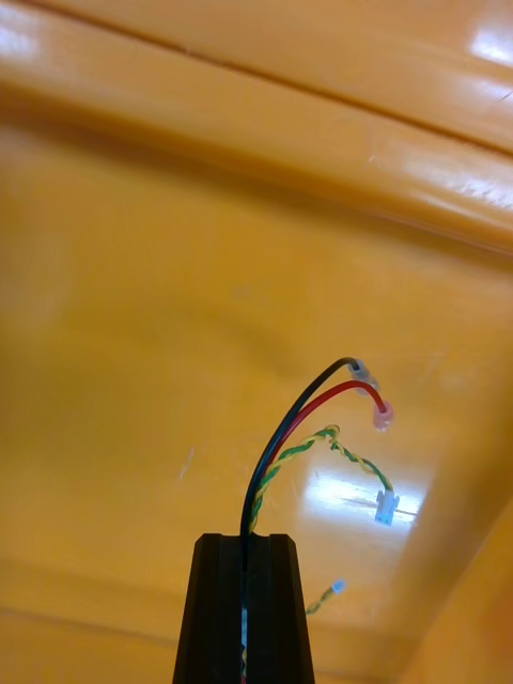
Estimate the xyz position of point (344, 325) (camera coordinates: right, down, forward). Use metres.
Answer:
(0.041, -0.007, 0.178)

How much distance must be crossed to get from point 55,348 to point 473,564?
246 millimetres

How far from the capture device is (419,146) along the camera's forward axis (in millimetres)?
95

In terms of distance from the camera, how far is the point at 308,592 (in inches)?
9.46

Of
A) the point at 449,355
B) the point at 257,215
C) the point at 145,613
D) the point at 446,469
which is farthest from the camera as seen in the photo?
the point at 145,613

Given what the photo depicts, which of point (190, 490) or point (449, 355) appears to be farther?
point (190, 490)

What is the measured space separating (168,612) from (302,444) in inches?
5.61

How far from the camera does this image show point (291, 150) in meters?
0.095

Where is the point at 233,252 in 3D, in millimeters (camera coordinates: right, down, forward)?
(-5, -35, 167)

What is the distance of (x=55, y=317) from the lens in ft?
0.581

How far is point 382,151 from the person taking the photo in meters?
0.095

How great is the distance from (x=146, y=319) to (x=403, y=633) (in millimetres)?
245

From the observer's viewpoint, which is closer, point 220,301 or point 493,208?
point 493,208

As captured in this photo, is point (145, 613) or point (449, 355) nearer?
point (449, 355)

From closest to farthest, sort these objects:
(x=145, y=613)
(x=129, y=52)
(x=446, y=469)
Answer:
1. (x=129, y=52)
2. (x=446, y=469)
3. (x=145, y=613)

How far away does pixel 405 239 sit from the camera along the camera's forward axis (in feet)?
0.542

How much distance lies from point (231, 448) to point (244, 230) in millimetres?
102

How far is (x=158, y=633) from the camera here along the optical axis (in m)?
0.254

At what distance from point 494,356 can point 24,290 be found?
0.666 feet

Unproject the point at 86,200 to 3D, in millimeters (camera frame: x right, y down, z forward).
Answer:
(-61, -54, 159)

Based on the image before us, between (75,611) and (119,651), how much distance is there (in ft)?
0.121

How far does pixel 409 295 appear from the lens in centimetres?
17.4

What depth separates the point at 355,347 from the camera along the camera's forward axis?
0.183 meters
